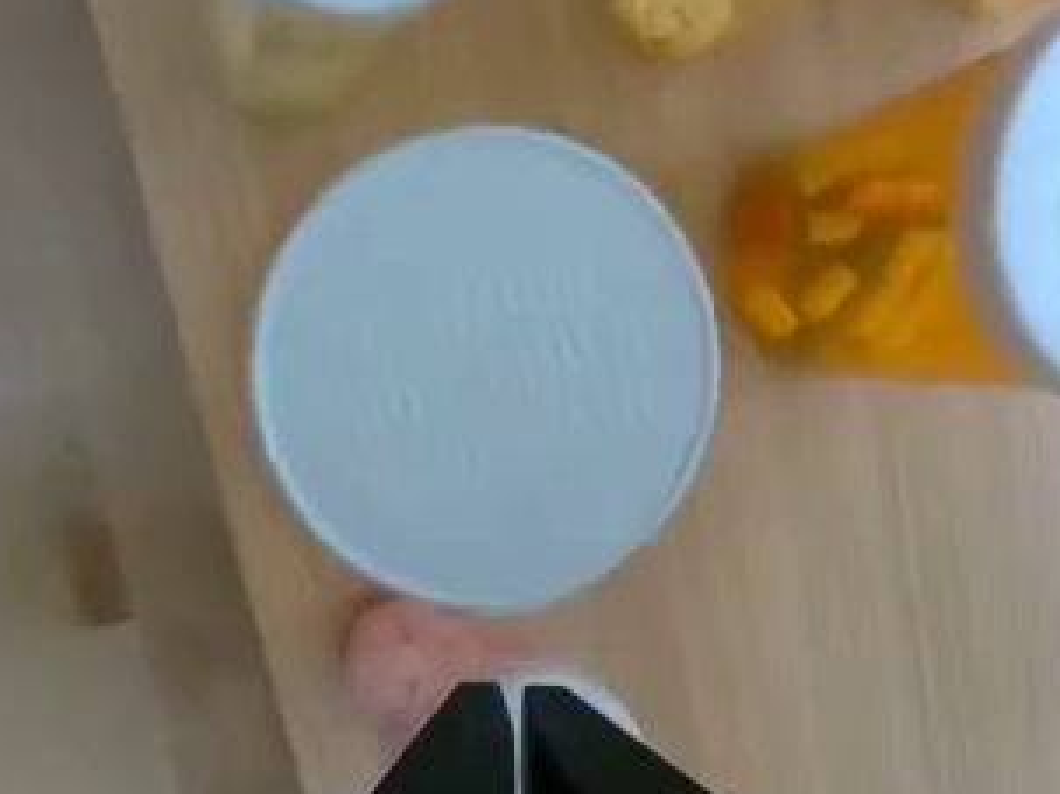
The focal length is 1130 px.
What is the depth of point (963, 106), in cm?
12.4
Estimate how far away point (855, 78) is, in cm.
17.8
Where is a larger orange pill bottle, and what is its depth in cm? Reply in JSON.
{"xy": [1058, 229], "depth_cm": 11.5}
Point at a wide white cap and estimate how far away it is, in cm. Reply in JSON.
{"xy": [484, 372], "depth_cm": 10.3}
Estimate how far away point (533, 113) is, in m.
0.167
